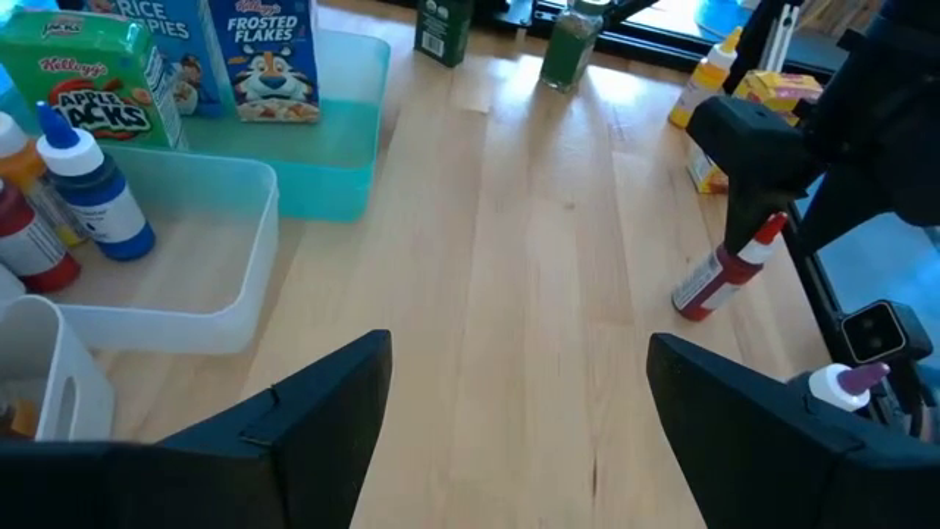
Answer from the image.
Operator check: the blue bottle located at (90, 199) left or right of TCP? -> left
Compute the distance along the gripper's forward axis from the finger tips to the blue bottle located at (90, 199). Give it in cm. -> about 19.1 cm
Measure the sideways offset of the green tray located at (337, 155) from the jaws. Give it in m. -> 0.140 m to the left
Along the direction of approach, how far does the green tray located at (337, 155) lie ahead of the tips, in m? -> about 0.357 m
